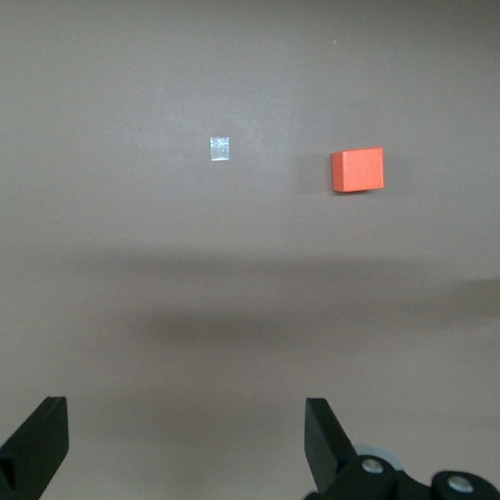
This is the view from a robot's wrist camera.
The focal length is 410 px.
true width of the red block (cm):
5.9
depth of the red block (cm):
48.1
